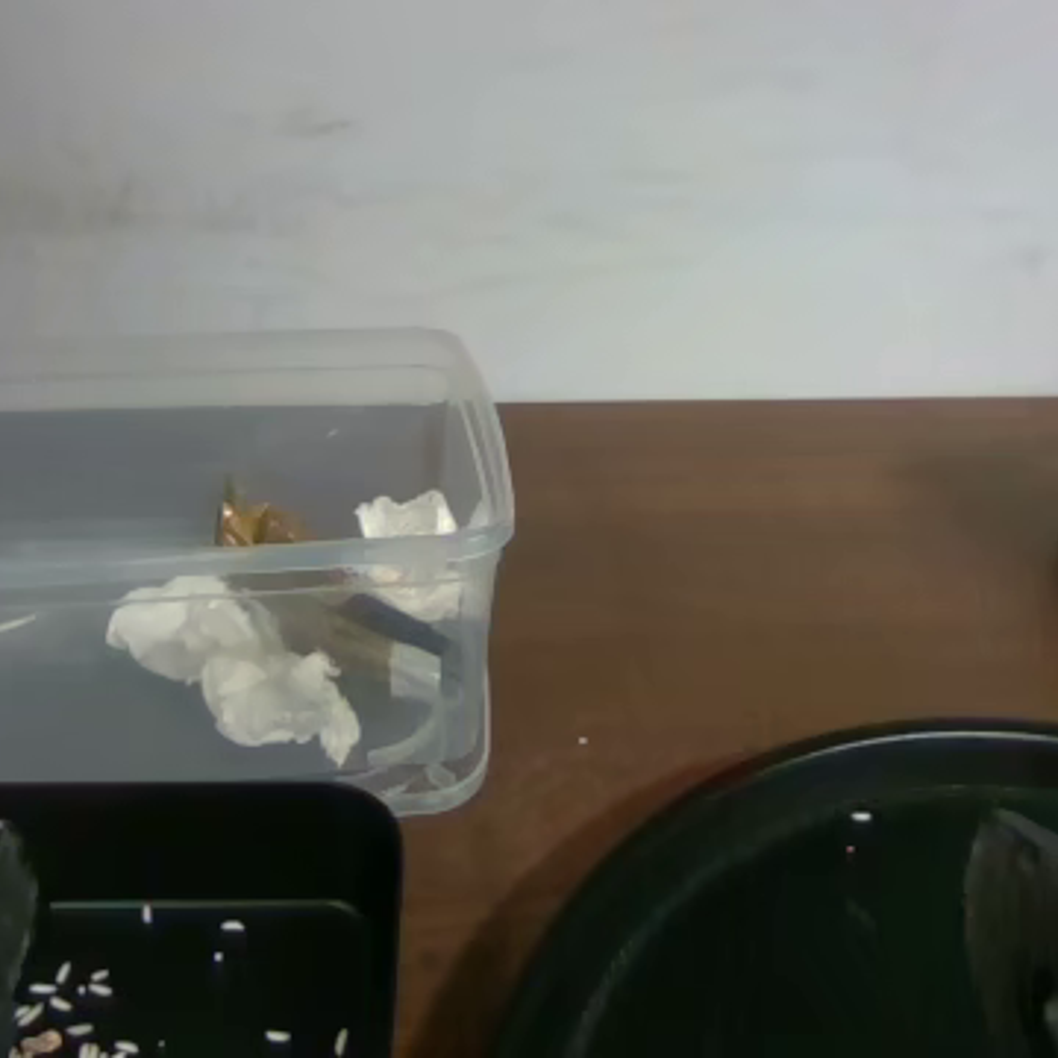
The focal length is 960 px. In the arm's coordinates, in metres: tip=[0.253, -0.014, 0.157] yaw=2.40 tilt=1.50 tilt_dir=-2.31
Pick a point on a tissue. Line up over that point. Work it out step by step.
Tissue: pixel (248, 674)
Where the gripper would land: below the image
Error right in the image ~ -0.078 m
Error up in the image ~ 0.166 m
Image right, in the arm's axes = (cos(yaw), sin(yaw)) = (cos(2.40), sin(2.40)) = (-0.737, 0.675)
Image up, in the arm's axes = (-sin(yaw), cos(yaw)) = (-0.675, -0.737)
Move = error right * image right + error up * image up = -0.078 * (-0.737, 0.675) + 0.166 * (-0.675, -0.737) = (-0.055, -0.175) m
Goal = tip + move = (0.253, -0.014) + (-0.055, -0.175) = (0.198, -0.189) m
Distance to move = sqrt((-0.055)**2 + (-0.175)**2) = 0.183 m
Lined up already (within 0.02 m)? 0.183 >= 0.02, so no
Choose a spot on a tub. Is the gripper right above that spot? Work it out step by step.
Tub: pixel (445, 559)
Where the gripper would land: below the image
Error right in the image ~ -0.016 m
Error up in the image ~ 0.167 m
Image right, in the arm's axes = (cos(yaw), sin(yaw)) = (cos(2.40), sin(2.40)) = (-0.737, 0.675)
Image up, in the arm's axes = (-sin(yaw), cos(yaw)) = (-0.675, -0.737)
Move = error right * image right + error up * image up = -0.016 * (-0.737, 0.675) + 0.167 * (-0.675, -0.737) = (-0.101, -0.134) m
Goal = tip + move = (0.253, -0.014) + (-0.101, -0.134) = (0.152, -0.148) m
Distance to move = sqrt((-0.101)**2 + (-0.134)**2) = 0.168 m
Lined up (within 0.02 m)? 0.168 >= 0.02, so no
